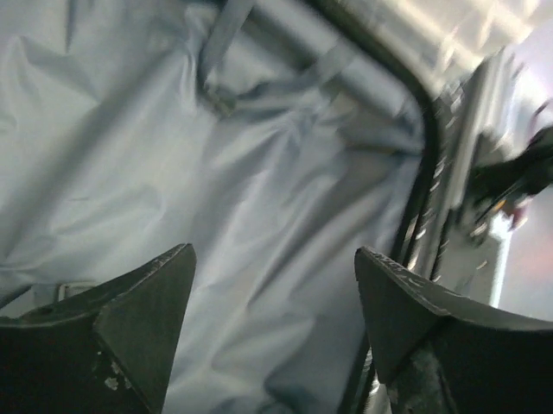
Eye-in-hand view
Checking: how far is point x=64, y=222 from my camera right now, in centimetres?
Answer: Estimated at 27.8 cm.
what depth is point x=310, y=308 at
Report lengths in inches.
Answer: Approximately 13.3 in.
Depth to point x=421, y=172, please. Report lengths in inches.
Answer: Roughly 13.6 in.
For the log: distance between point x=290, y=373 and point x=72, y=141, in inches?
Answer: Straight line: 11.5 in.
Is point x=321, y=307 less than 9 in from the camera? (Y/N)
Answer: N
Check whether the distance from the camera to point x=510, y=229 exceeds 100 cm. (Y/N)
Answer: N
